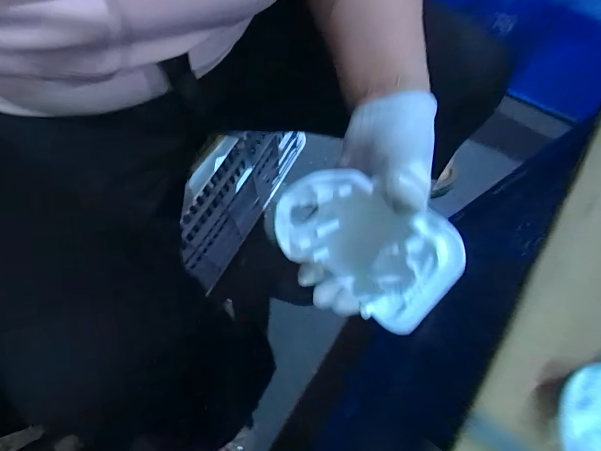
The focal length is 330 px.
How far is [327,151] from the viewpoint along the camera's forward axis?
72.6cm

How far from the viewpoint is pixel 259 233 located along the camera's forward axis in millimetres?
753

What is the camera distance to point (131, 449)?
1.996 ft

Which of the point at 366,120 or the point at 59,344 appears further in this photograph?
the point at 59,344

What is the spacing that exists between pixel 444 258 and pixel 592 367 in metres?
0.096

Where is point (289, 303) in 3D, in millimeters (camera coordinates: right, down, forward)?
(-24, 173, 739)

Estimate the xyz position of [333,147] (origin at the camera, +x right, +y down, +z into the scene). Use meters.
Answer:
(0.070, -0.166, 0.712)

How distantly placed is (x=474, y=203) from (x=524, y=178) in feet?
0.554

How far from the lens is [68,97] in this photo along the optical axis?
0.268 metres

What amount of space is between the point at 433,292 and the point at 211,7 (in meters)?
0.233

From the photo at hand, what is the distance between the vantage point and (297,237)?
0.232 m

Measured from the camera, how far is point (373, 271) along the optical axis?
21.6 centimetres

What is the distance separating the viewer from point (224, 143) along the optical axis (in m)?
0.465

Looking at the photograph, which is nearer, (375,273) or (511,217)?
(375,273)

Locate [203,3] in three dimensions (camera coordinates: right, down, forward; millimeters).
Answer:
(-64, -147, 220)

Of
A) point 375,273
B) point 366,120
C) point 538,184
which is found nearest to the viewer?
point 375,273

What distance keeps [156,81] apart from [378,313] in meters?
0.260

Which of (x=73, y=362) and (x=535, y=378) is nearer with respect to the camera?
(x=535, y=378)

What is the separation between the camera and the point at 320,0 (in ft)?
1.050

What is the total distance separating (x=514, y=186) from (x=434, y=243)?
38.9 centimetres

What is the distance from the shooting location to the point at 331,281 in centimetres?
24.7

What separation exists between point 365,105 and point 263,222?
1.757 feet

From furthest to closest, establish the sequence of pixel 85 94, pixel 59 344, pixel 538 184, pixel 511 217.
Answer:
pixel 59 344
pixel 511 217
pixel 538 184
pixel 85 94
